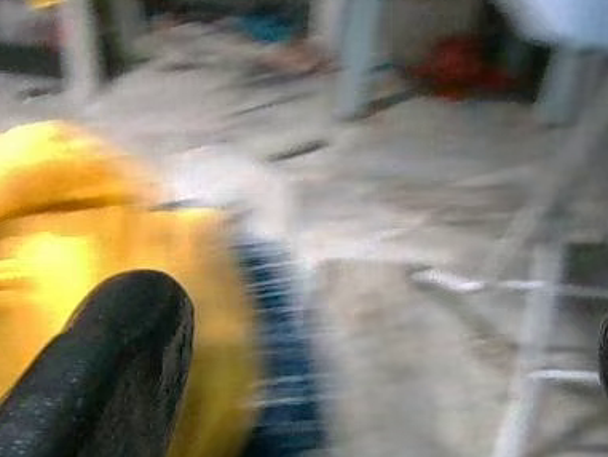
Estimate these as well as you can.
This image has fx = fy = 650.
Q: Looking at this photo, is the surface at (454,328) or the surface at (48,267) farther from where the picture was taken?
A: The surface at (454,328) is more distant.
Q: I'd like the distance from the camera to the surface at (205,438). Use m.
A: Approximately 0.201 m.
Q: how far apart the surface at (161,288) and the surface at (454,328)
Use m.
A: Looks like 1.050 m.
